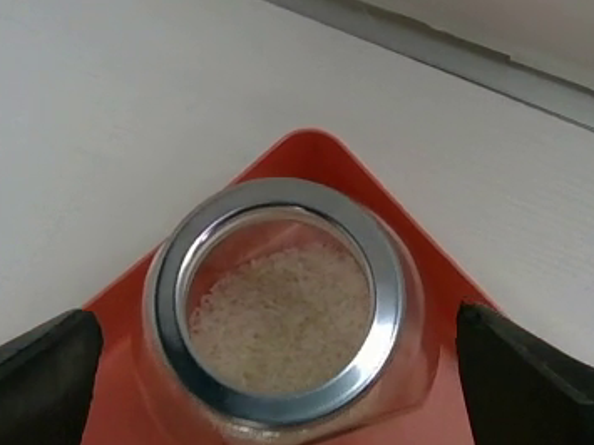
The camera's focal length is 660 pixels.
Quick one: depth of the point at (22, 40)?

33.0 cm, roughly.

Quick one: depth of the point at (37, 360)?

11.6 cm, roughly.

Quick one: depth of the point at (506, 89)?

32.1 cm, roughly.

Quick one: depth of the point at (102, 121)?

31.3 cm, roughly.

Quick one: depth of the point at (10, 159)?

30.8 cm, roughly.

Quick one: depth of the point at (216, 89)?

31.8 cm, roughly.

